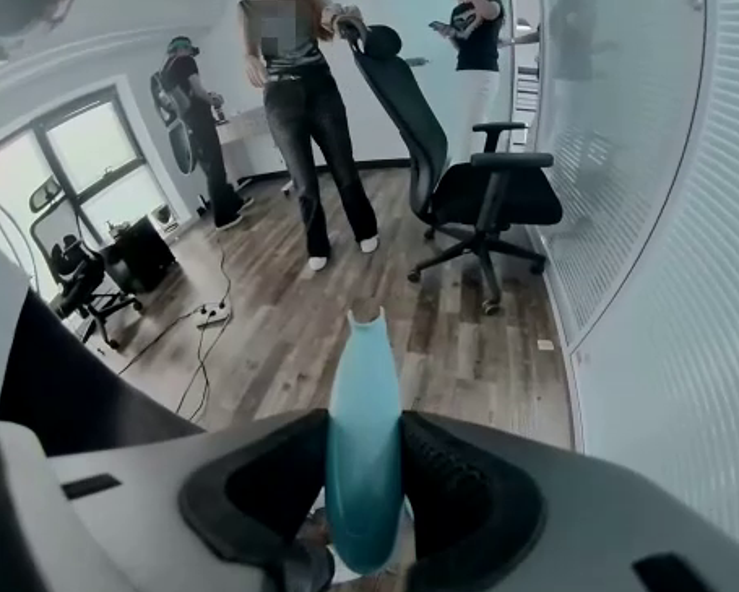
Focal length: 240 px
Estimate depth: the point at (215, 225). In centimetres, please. Around 220.3 centimetres.
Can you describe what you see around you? I am in a bright room with a wood-look floor, windows on the left and a glass partition with blinds on the right. Three people are standing in the room, and there is wheeled furniture around them, with cables and a power strip on the floor. In the foreground, my gripper is holding a long, smooth object with two small prongs at its far end.
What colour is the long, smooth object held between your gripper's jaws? The object between my jaws is teal.
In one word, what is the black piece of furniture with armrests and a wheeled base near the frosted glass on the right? Chair
